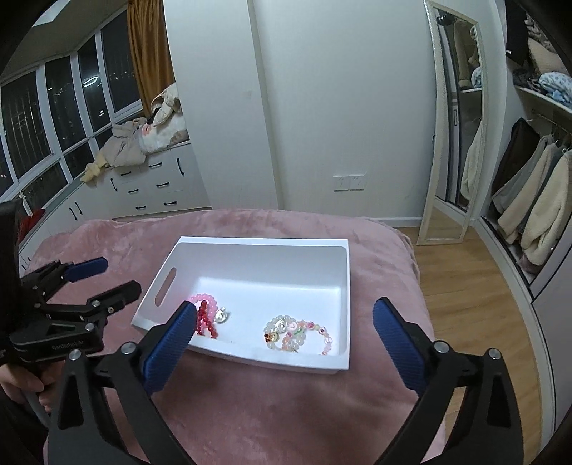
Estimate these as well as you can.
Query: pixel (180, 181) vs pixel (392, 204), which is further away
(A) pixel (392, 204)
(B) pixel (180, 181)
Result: B
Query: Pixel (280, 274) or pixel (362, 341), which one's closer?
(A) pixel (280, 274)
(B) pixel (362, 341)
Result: B
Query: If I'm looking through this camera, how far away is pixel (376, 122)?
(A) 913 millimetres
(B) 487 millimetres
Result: A
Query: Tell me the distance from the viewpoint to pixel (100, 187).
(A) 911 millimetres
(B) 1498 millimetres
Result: B
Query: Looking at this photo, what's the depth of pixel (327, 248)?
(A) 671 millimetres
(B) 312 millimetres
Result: B
